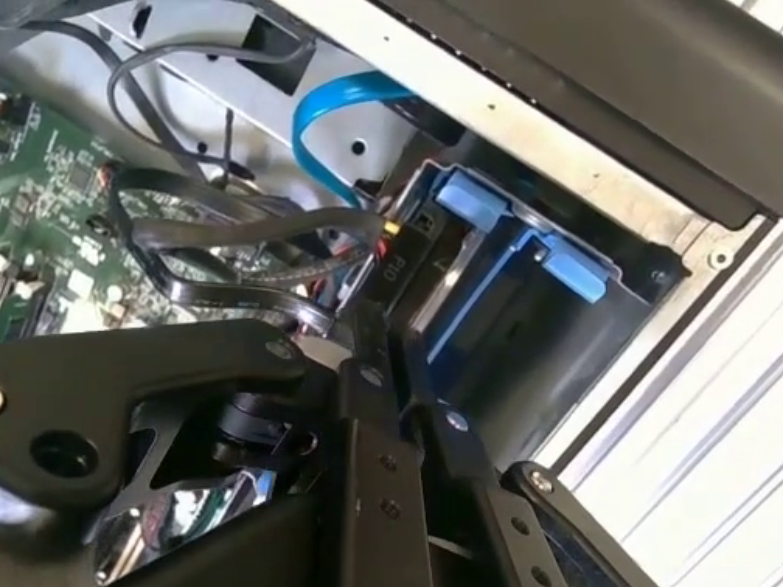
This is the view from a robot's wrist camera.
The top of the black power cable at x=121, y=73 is 0.116 metres above the table.
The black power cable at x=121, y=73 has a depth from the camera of 0.225 metres.
